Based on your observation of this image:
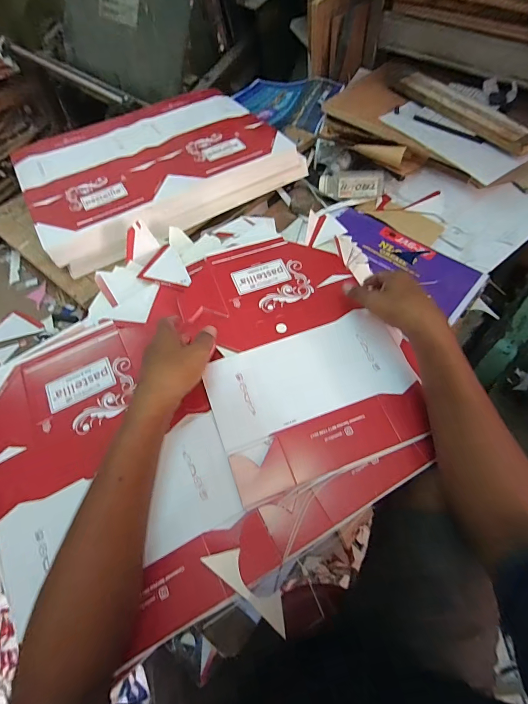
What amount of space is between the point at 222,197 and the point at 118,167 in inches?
9.94

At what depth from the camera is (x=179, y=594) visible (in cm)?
36.4

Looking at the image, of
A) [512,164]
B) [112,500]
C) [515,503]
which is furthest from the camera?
[512,164]

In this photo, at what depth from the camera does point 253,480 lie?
40.3 centimetres

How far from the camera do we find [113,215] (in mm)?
668

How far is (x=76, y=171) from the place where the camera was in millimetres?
777

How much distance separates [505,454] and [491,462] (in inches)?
0.62

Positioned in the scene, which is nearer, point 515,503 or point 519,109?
point 515,503

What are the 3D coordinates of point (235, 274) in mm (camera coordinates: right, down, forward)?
(-46, -125, 559)

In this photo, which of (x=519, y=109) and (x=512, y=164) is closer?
(x=512, y=164)

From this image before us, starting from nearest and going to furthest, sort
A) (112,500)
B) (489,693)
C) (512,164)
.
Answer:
(112,500)
(489,693)
(512,164)

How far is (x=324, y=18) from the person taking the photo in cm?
84.3

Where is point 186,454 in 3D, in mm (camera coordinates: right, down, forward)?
(-93, 125, 420)

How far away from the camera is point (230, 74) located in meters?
1.15

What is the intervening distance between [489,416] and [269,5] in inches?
52.75

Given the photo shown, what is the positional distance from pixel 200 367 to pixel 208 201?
0.45 meters

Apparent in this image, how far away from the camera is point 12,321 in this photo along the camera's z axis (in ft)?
2.28

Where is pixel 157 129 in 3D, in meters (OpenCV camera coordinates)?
(-0.253, -0.528, 0.825)

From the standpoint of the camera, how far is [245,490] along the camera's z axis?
40.0 cm

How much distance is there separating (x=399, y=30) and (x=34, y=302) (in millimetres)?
1103

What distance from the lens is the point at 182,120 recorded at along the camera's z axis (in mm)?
833

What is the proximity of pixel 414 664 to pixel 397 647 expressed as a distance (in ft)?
0.10

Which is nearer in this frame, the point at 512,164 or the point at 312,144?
the point at 512,164
